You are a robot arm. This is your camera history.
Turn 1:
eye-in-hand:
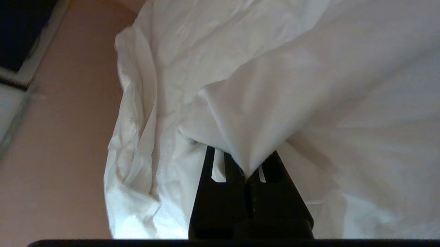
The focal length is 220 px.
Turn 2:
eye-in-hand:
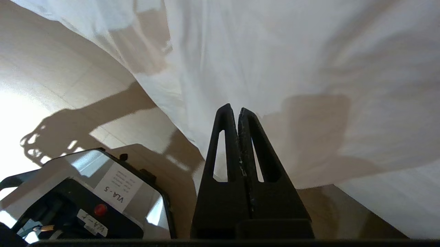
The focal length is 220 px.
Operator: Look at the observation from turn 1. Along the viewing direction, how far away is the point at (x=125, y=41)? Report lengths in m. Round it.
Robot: 1.2 meters
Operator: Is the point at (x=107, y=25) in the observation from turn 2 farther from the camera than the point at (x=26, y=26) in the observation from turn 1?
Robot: no
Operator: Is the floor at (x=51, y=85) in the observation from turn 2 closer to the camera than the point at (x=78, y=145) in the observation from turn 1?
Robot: yes
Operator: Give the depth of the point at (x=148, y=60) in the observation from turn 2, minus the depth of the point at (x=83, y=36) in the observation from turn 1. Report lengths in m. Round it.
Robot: -1.7 meters
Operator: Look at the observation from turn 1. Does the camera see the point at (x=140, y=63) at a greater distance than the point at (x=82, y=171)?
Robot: no
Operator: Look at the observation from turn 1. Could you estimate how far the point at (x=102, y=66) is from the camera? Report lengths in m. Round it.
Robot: 2.2 meters
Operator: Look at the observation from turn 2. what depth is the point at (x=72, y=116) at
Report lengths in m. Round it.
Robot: 1.0 meters
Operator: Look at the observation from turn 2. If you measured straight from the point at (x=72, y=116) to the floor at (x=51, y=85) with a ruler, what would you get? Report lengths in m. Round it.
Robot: 0.2 meters
